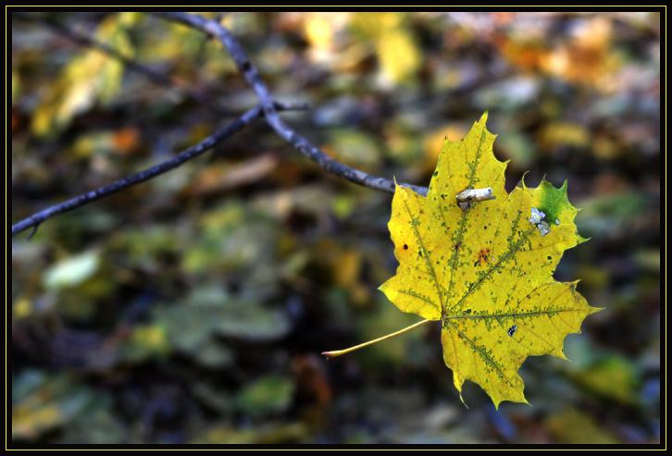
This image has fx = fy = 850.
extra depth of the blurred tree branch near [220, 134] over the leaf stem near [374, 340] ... 6.4 cm
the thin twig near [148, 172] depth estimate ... 39.8 cm
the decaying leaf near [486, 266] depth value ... 38.8 cm
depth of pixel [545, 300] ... 38.4 cm
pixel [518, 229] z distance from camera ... 38.0 cm
